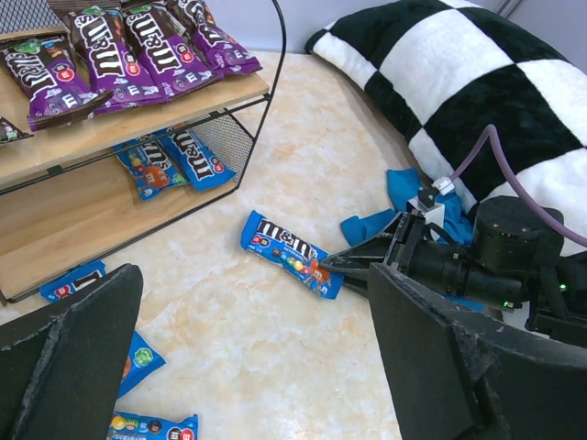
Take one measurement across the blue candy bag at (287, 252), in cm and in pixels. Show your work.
True size ~ 13.6 cm
Edges: (245, 226), (342, 285)
Size in the image = sqrt((342 - 245)**2 + (285 - 226)**2) = 114 px
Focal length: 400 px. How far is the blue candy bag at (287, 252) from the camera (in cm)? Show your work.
Distance = focal length * true size / size in the image = 400 * 13.6 / 114 = 47.7 cm
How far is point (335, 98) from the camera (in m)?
0.718
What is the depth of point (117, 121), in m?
0.316
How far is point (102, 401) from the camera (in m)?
0.110
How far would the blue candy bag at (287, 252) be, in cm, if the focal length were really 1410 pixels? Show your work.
Distance = focal length * true size / size in the image = 1410 * 13.6 / 114 = 168.2 cm
